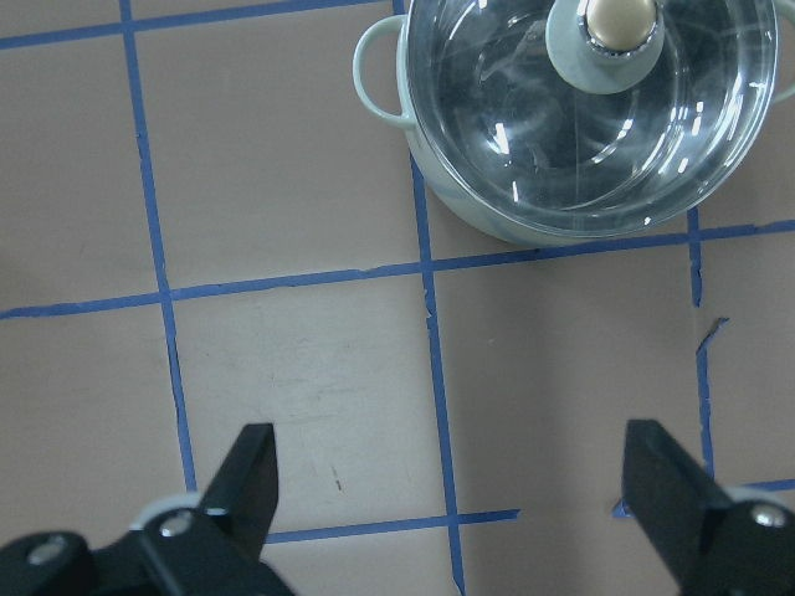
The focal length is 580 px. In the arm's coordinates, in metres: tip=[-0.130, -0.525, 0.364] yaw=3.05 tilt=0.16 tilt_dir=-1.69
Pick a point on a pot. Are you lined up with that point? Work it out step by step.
Pot: pixel (497, 211)
Where the gripper would land: (428, 319)
Offset right in the picture ≈ 0.044 m
Offset up in the picture ≈ 0.082 m
Picture right, in the arm's axes = (cos(yaw), sin(yaw)) = (cos(3.05), sin(3.05)) = (-0.996, 0.091)
Picture up, in the arm's axes = (-sin(yaw), cos(yaw)) = (-0.091, -0.996)
Move = offset right × picture right + offset up × picture up = 0.044 × (-0.996, 0.091) + 0.082 × (-0.091, -0.996) = (-0.051, -0.078) m
Goal = tip + move = (-0.130, -0.525) + (-0.051, -0.078) = (-0.181, -0.603) m
Distance to move = √((-0.051)² + (-0.078)²) = 0.093 m
Lined up (within 0.02 m)? 0.093 ≥ 0.02, so no
